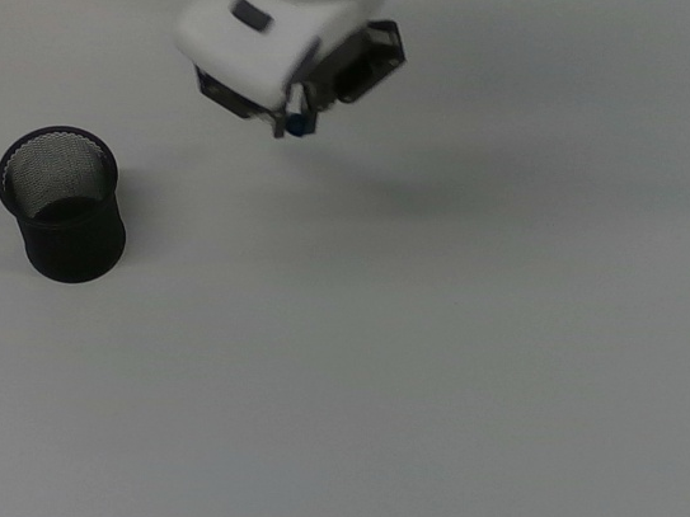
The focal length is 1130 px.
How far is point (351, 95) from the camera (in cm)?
73.3
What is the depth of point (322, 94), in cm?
71.3
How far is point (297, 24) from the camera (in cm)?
55.9
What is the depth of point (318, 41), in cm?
57.2
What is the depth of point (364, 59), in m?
0.707
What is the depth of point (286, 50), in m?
0.560
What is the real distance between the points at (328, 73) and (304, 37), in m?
0.088
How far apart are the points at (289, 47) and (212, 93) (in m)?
0.144
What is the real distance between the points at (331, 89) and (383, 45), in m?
0.043
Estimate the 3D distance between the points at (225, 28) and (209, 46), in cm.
1.2
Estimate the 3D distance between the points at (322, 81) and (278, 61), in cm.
14.2
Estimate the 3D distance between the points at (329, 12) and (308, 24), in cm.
1.2
